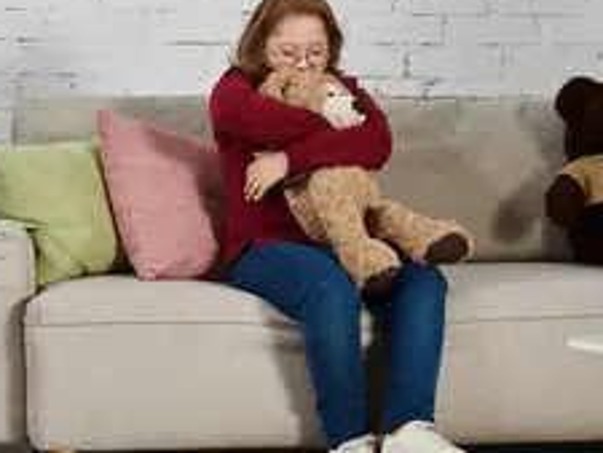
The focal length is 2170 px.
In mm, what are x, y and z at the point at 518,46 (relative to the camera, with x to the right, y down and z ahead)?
(539, -446, 5431)

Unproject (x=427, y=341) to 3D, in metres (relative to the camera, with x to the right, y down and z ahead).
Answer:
(0.21, 0.19, 3.64)

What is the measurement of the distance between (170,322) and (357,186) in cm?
43

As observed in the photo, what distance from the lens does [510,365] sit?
152 inches

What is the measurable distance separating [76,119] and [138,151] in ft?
0.94

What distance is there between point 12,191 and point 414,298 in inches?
32.8

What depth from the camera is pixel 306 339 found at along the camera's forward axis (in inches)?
143

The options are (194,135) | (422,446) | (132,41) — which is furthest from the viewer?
(132,41)

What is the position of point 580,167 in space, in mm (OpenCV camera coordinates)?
(543, -115, 4269)

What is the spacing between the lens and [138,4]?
5.24m

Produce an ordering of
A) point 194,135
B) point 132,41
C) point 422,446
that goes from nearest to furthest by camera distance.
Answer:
1. point 422,446
2. point 194,135
3. point 132,41

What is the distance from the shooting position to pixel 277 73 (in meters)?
3.95

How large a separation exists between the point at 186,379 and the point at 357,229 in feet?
1.31

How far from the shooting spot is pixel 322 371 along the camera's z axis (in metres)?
3.61

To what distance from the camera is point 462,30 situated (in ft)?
17.7

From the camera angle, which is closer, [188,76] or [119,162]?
[119,162]

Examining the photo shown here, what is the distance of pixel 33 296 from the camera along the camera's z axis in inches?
152

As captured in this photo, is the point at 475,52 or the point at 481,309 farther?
the point at 475,52

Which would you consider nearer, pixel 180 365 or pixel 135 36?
pixel 180 365

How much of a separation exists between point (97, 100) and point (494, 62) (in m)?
1.41

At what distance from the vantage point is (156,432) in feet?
12.3

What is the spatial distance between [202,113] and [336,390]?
0.92 metres

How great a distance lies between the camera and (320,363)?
361 centimetres
